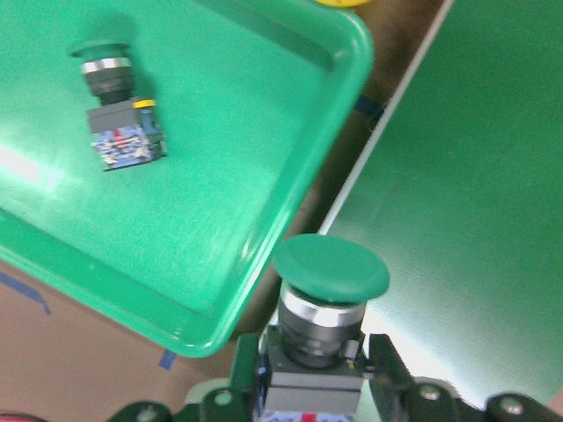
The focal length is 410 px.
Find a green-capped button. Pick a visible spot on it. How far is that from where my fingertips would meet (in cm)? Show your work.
Where the fingertips would meet: pixel (313, 358), depth ≈ 16.0 cm
Green-capped button: pixel (331, 268), depth ≈ 14.0 cm
Forward = object depth − fingertip depth = 14.0 − 16.0 = -2.0 cm
Right of the fingertips ≈ 0.5 cm
Down from the fingertips ≈ -3.8 cm
Distance = √(forward² + right² + down²) = √((-2.0)² + 0.5² + (-3.8)²) = 4.3 cm
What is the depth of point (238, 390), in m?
0.113
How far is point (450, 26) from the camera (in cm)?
18.7
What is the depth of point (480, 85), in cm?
19.2
